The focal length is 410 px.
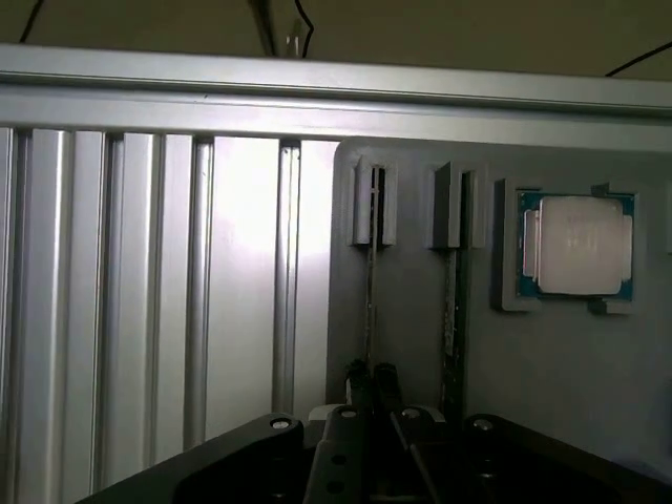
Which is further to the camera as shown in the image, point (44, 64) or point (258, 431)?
point (44, 64)

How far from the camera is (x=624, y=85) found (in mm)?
199

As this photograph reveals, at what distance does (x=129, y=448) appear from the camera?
0.182m

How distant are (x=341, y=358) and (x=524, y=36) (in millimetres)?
1144

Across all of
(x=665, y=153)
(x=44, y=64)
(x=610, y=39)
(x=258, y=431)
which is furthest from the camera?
(x=610, y=39)

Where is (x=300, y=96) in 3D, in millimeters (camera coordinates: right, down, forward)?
(-16, -75, 192)

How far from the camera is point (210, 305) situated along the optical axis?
0.609ft

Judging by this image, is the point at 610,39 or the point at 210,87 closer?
the point at 210,87

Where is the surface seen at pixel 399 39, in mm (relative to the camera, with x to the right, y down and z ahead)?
(159, -537, 1015)

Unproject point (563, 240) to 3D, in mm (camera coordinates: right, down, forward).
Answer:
(99, -7, 179)

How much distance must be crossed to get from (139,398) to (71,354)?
0.035m

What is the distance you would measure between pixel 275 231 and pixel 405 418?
0.355ft

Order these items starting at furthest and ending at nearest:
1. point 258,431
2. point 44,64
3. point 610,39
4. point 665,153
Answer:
point 610,39 > point 665,153 > point 44,64 > point 258,431

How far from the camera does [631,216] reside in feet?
0.601

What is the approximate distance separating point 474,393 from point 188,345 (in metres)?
0.131

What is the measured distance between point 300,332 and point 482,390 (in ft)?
0.286

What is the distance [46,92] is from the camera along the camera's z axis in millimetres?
182

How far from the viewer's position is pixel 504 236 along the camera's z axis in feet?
0.599

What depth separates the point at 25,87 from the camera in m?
0.182

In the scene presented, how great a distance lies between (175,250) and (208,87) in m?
0.075

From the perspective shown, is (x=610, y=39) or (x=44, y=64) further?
(x=610, y=39)

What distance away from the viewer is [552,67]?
103.7 cm

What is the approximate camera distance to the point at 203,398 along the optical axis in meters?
0.186
